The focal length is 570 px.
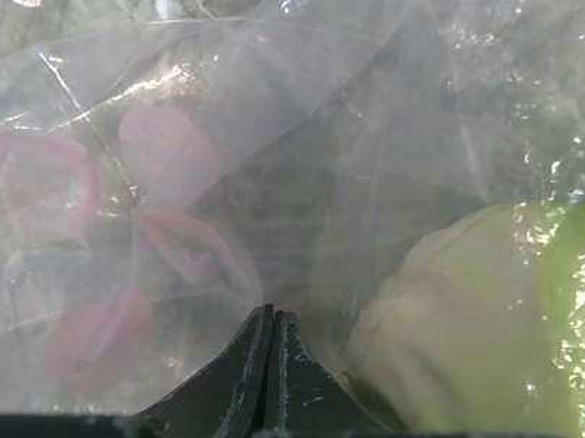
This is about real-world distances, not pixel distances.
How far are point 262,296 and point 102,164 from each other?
0.179 feet

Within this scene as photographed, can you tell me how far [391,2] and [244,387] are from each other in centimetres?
9.9

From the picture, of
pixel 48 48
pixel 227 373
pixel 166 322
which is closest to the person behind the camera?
pixel 227 373

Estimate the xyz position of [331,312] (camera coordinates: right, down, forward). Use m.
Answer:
(0.011, 0.027, 0.160)

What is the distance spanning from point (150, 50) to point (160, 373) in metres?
0.09

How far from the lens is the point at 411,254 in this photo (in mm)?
146

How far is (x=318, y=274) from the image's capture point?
157mm

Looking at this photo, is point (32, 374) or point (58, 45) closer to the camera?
point (58, 45)

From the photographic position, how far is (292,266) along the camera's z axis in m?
0.16

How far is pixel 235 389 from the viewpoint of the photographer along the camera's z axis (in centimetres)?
9.0

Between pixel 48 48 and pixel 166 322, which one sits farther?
pixel 166 322

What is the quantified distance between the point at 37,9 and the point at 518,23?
116mm

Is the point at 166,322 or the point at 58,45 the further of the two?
the point at 166,322

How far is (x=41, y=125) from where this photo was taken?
0.467 feet

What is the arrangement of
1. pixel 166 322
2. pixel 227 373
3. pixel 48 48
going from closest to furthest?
1. pixel 227 373
2. pixel 48 48
3. pixel 166 322

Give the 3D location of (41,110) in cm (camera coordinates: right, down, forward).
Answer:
(-6.2, -2.6, 14.2)

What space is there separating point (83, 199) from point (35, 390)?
60 mm

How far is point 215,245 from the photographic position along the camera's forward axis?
153 millimetres

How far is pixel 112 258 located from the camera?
15.2cm

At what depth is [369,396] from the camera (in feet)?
0.39

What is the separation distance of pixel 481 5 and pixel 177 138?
8.2cm

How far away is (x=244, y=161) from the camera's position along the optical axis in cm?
14.8

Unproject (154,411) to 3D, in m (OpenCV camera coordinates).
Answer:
(-0.020, 0.028, 0.081)
